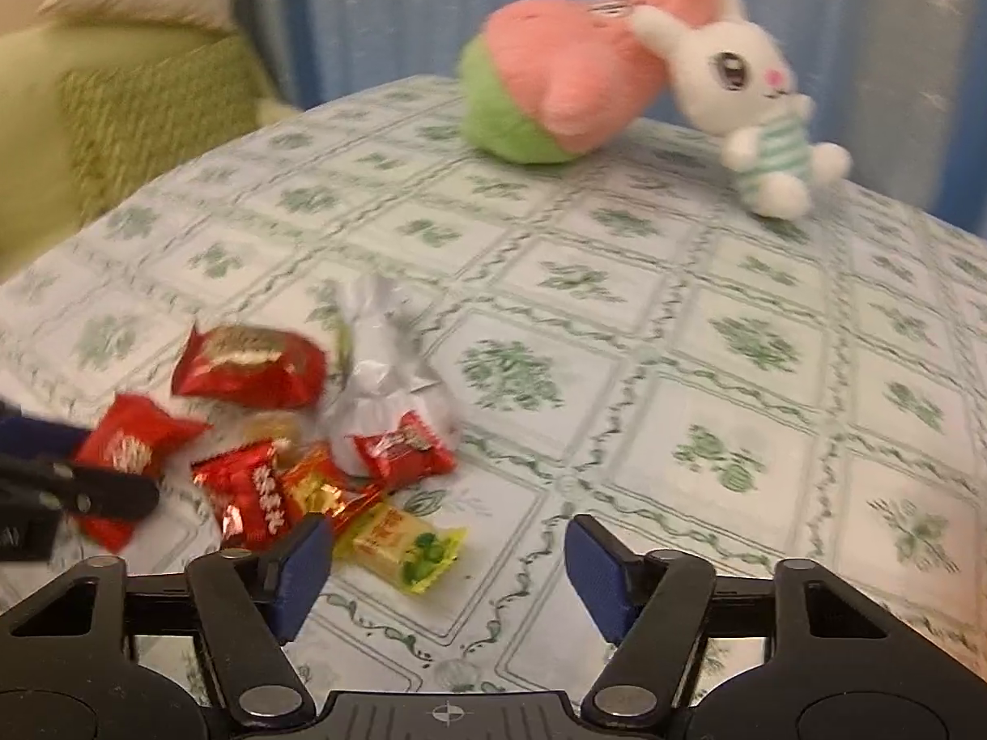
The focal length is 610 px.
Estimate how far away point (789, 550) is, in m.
0.199
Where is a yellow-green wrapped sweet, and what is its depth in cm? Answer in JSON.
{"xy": [405, 546], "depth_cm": 19.6}
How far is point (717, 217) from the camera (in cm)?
40.2
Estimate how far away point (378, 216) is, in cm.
38.4
